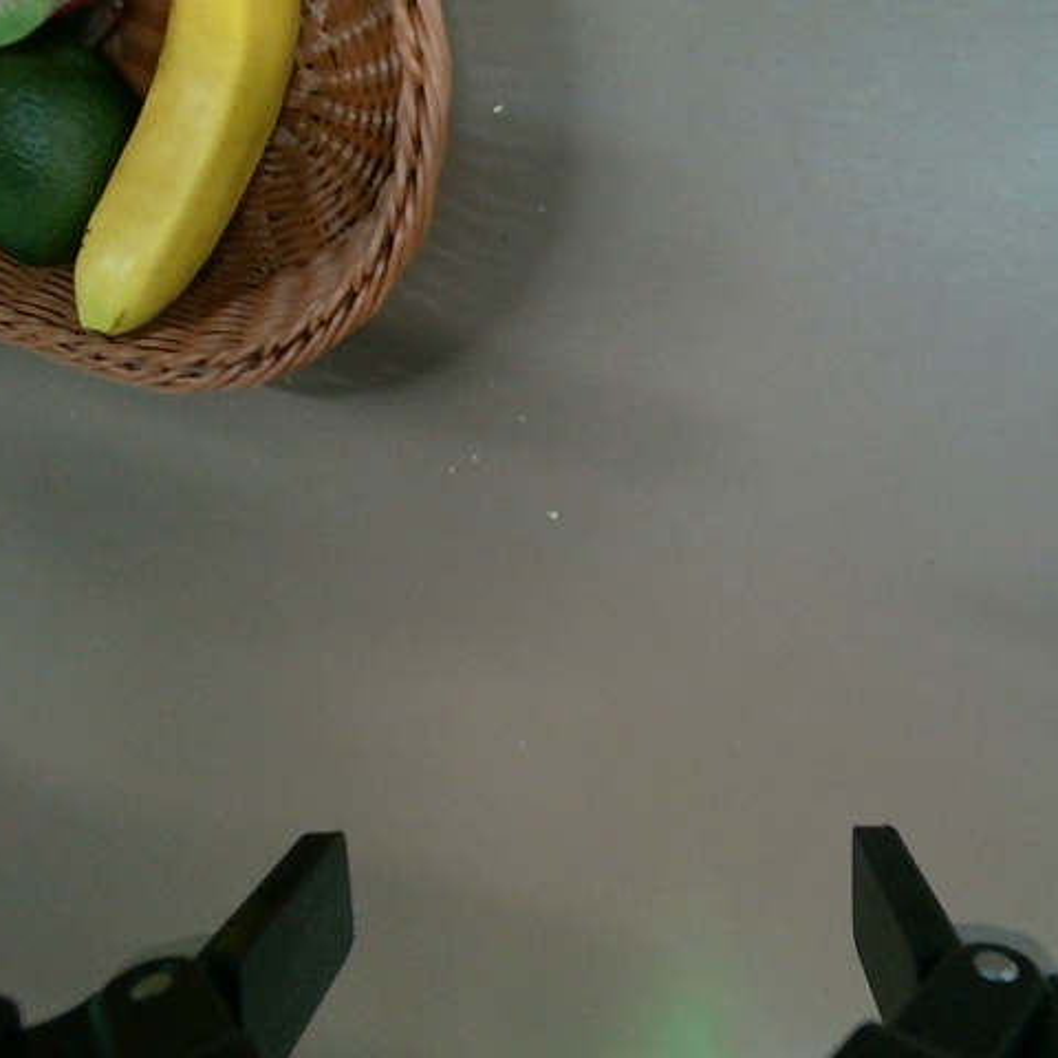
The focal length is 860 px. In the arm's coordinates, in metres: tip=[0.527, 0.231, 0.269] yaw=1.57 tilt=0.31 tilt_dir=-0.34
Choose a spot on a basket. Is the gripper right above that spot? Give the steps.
Basket: pixel (327, 230)
Spot straight below the gripper: (686, 436)
Gap right in the picture ≈ -0.150 m
Gap up in the picture ≈ 0.096 m
Picture right, in the arm's axes = (cos(yaw), sin(yaw)) = (cos(1.57), sin(1.57)) = (0.001, 1.000)
Picture up, in the arm's axes = (-sin(yaw), cos(yaw)) = (-1.000, 0.001)
Move = gap right * picture right + gap up * picture up = -0.150 * (0.001, 1.000) + 0.096 * (-1.000, 0.001) = (-0.096, -0.150) m
New position = tip + move = (0.527, 0.231) + (-0.096, -0.150) = (0.431, 0.081) m
Length of the move = sqrt((-0.096)^2 + (-0.150)^2) = 0.178 m
Lined up (within 0.02 m)? 0.178 >= 0.02, so no
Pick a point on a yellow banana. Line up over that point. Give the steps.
Yellow banana: pixel (214, 100)
Spot straight below the gripper: (686, 436)
Gap right in the picture ≈ -0.170 m
Gap up in the picture ≈ 0.144 m
Picture right, in the arm's axes = (cos(yaw), sin(yaw)) = (cos(1.57), sin(1.57)) = (0.001, 1.000)
Picture up, in the arm's axes = (-sin(yaw), cos(yaw)) = (-1.000, 0.001)
Move = gap right * picture right + gap up * picture up = -0.170 * (0.001, 1.000) + 0.144 * (-1.000, 0.001) = (-0.144, -0.170) m
New position = tip + move = (0.527, 0.231) + (-0.144, -0.170) = (0.383, 0.061) m
Length of the move = sqrt((-0.144)^2 + (-0.170)^2) = 0.223 m
Lined up before the move (within 0.02 m)? 0.223 >= 0.02, so no
